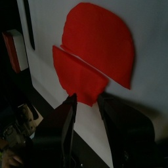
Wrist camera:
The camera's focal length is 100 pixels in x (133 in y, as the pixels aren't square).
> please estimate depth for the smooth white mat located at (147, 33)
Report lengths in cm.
The camera is 8.8 cm from the smooth white mat located at (147, 33).
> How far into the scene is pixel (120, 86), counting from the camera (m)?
That's 0.122 m.
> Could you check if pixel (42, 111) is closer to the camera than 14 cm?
no
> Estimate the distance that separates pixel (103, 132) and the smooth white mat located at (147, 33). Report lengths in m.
~0.127 m
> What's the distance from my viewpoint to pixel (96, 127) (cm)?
Roughly 18.0 cm from the viewpoint.
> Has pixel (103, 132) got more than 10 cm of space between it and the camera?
yes
